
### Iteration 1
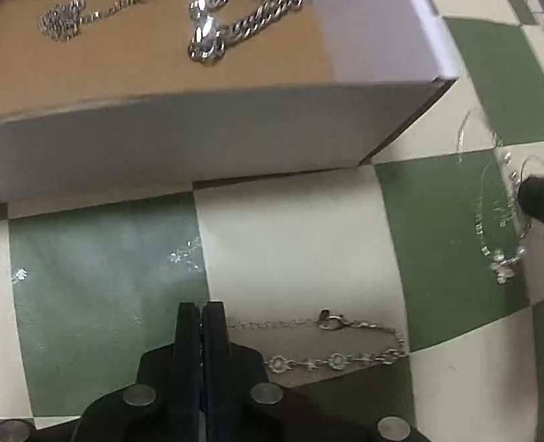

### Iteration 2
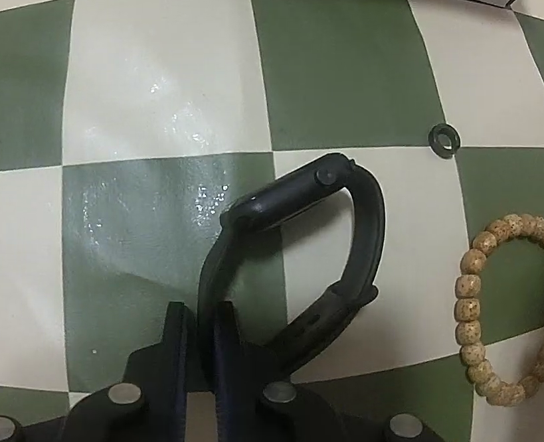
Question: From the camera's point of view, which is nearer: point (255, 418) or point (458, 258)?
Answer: Point (255, 418)

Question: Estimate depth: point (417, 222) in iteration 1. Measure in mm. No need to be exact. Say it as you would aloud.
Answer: One hundred seventy-six millimetres

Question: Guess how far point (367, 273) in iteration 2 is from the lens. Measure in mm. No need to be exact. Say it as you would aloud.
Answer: One hundred thirty millimetres

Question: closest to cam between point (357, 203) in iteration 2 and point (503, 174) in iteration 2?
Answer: Point (357, 203) in iteration 2

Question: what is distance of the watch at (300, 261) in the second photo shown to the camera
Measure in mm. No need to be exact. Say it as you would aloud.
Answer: One hundred thirty-eight millimetres

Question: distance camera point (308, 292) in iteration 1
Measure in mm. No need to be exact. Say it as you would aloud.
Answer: One hundred sixty-one millimetres

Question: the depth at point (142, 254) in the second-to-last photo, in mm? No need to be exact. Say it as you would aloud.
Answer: One hundred fifty-one millimetres

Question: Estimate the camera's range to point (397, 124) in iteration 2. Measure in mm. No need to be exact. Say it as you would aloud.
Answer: One hundred fifty-two millimetres

